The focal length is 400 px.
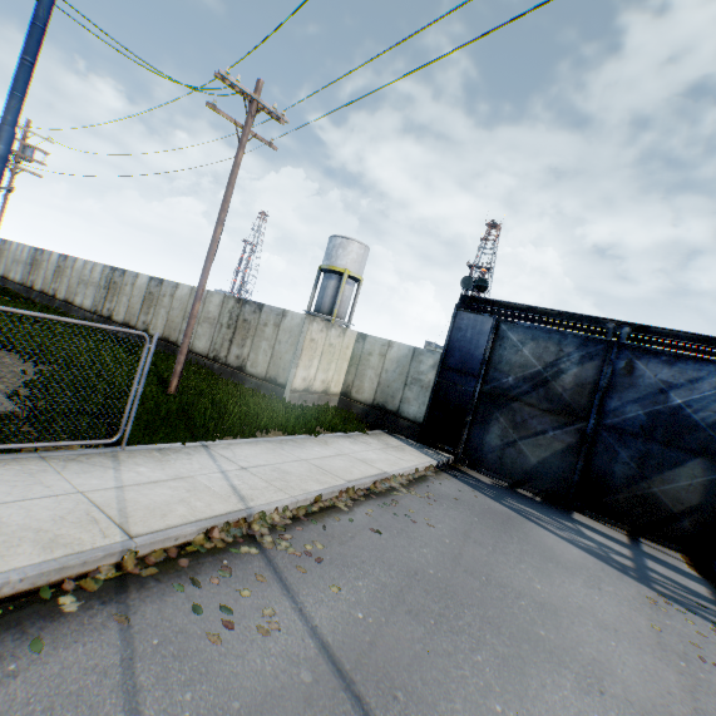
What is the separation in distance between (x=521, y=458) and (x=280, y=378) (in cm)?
920

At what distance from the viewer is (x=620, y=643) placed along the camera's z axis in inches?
235

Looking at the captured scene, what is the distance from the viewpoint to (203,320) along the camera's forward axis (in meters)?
18.5

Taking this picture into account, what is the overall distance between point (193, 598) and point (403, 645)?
2.43 m

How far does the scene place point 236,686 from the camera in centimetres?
371

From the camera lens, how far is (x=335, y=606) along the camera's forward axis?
16.8ft

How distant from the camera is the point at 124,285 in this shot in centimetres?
2239

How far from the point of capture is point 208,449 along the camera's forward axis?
8.77 meters

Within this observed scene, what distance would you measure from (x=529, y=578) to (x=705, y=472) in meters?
7.92

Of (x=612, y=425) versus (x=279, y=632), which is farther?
(x=612, y=425)

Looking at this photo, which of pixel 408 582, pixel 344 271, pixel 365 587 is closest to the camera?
pixel 365 587

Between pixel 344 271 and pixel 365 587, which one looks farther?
pixel 344 271

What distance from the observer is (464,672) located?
181 inches

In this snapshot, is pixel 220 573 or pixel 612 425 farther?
pixel 612 425

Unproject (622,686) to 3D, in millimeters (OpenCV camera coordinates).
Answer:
(3300, 4080, 5054)

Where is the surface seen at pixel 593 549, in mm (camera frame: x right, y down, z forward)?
(5710, 4623, 9698)

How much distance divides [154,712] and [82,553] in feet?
6.53

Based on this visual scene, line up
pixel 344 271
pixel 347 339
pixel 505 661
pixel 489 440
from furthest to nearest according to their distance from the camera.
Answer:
pixel 344 271 > pixel 347 339 > pixel 489 440 > pixel 505 661

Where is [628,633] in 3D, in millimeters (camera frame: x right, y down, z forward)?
(4250, 4310, 6320)

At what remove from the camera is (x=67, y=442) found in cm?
679

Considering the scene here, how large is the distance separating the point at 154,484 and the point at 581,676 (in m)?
6.46

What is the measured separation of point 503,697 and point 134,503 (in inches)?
203

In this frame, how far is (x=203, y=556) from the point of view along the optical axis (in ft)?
17.8
